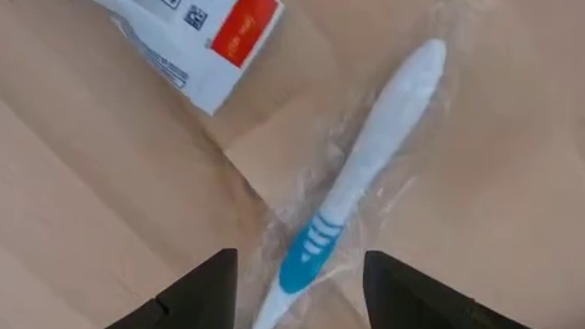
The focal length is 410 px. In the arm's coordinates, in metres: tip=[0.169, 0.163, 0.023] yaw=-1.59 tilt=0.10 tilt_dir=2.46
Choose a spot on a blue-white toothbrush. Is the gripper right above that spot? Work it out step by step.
Blue-white toothbrush: at (353, 182)
Where the gripper would land: (306, 203)
Offset right in the picture ≈ 0.015 m
Offset up in the picture ≈ 0.009 m
Picture right, in the arm's axes = (cos(yaw), sin(yaw)) = (cos(-1.59), sin(-1.59)) = (-0.019, -1.000)
Picture up, in the arm's axes = (-sin(yaw), cos(yaw)) = (1.000, -0.019)
Move = offset right × picture right + offset up × picture up = 0.015 × (-0.019, -1.000) + 0.009 × (1.000, -0.019) = (0.009, -0.015) m
Goal = tip + move = (0.169, 0.163) + (0.009, -0.015) = (0.178, 0.148) m
Distance to move = √(0.009² + (-0.015)²) = 0.017 m
Lined up (within 0.02 m)? 0.017 < 0.02, so yes
